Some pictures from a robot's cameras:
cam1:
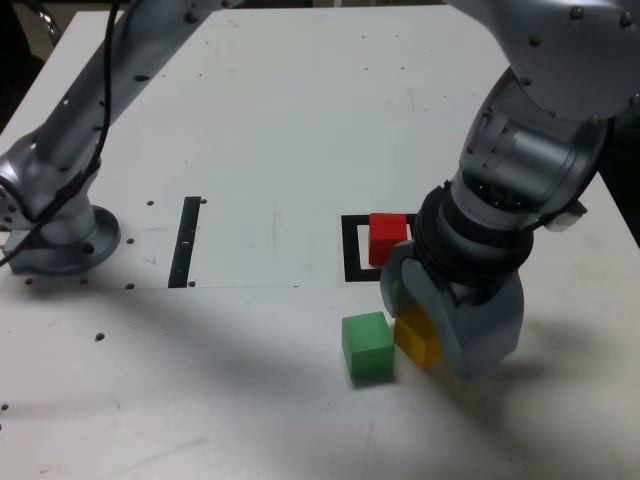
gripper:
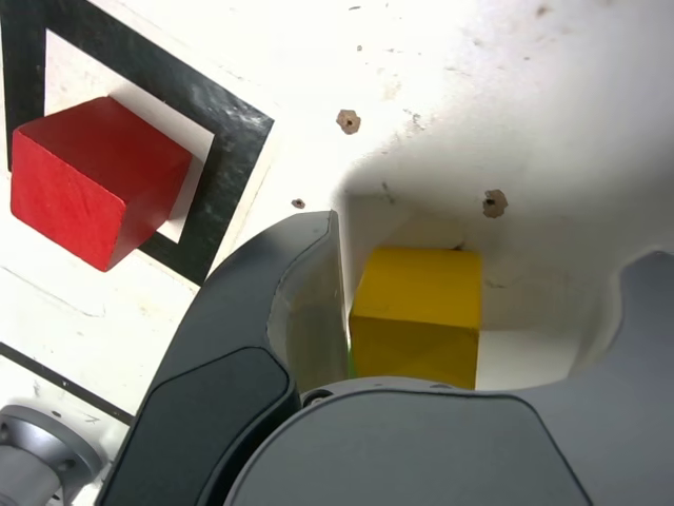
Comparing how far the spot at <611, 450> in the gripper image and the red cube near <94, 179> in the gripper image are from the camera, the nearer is the spot at <611, 450> in the gripper image.
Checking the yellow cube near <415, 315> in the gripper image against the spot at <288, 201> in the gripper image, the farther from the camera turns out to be the spot at <288, 201> in the gripper image.
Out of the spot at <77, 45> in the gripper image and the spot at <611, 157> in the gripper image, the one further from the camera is the spot at <77, 45> in the gripper image.
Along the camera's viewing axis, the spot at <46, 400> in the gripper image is 13.2 inches out.
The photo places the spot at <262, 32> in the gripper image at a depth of 5.0 inches.
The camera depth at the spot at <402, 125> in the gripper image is 5.2 inches.
